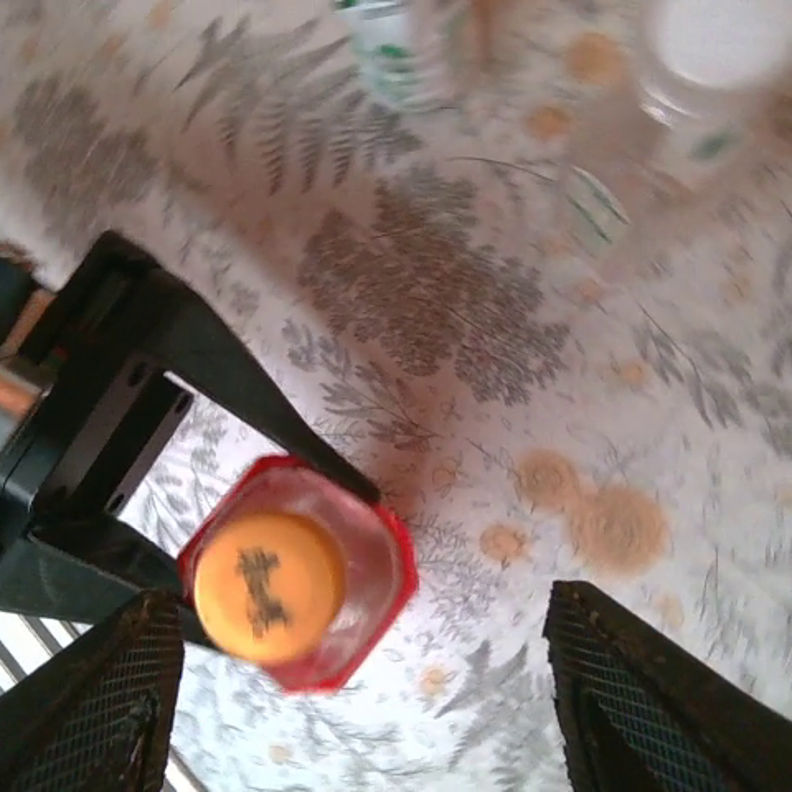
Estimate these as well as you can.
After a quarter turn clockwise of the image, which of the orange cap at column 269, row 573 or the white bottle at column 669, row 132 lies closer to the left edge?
the orange cap
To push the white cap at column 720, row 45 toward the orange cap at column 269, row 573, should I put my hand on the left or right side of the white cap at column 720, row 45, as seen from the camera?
right
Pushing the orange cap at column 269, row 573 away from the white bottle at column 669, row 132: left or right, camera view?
left
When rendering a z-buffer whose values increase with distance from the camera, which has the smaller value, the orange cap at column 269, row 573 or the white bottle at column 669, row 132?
the orange cap
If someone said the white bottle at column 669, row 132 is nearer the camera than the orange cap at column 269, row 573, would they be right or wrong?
wrong
